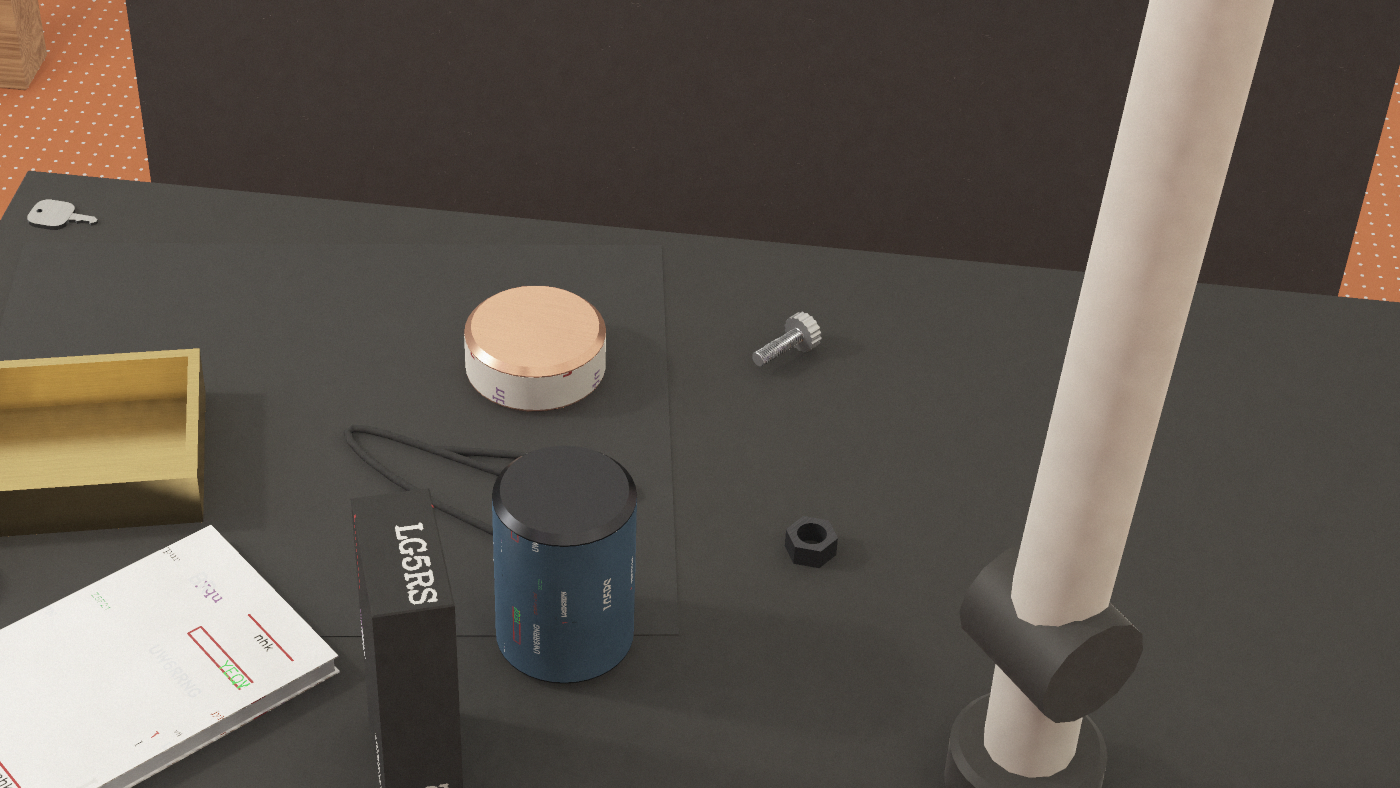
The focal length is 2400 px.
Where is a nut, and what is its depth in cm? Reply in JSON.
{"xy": [812, 533], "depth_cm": 135.5}
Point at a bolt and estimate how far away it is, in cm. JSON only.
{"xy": [794, 336], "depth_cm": 147.0}
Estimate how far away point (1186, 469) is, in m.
1.415
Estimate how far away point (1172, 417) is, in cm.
145.0
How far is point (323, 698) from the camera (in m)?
1.256
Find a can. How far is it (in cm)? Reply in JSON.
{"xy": [535, 348], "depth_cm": 142.2}
